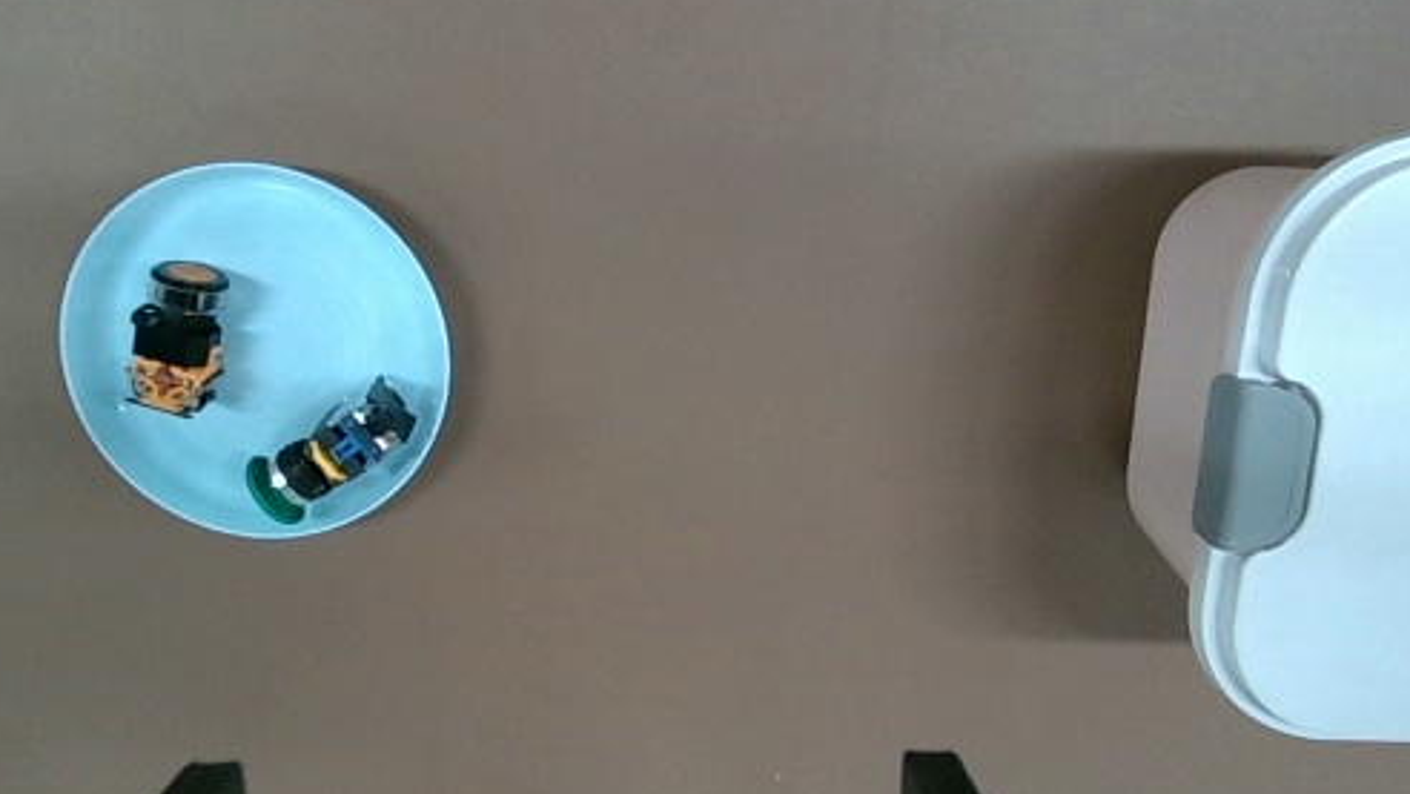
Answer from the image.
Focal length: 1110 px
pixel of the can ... No can visible.
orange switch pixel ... [173, 351]
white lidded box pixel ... [1402, 437]
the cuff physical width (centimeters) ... Not visible.
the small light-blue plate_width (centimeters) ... 19
